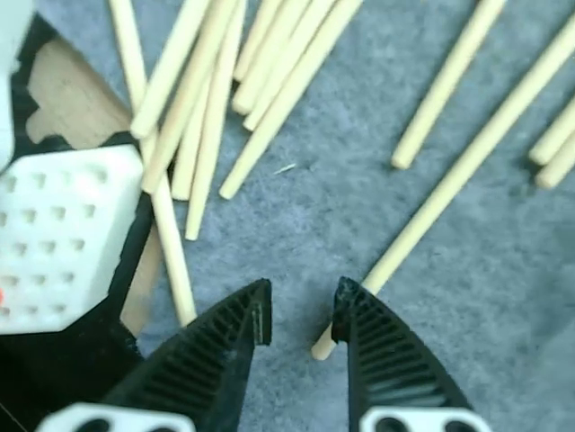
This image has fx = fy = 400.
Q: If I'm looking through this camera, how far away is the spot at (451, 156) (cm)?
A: The spot at (451, 156) sits about 11.9 cm away.
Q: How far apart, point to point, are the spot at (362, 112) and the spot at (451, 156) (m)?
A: Roughly 0.029 m in a straight line.
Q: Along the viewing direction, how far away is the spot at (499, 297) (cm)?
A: 12.6 cm from the camera.
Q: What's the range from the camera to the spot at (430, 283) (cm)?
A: Roughly 12.8 cm from the viewpoint.
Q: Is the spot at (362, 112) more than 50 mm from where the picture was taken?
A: yes
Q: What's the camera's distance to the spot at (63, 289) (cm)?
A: 12.4 cm or so.
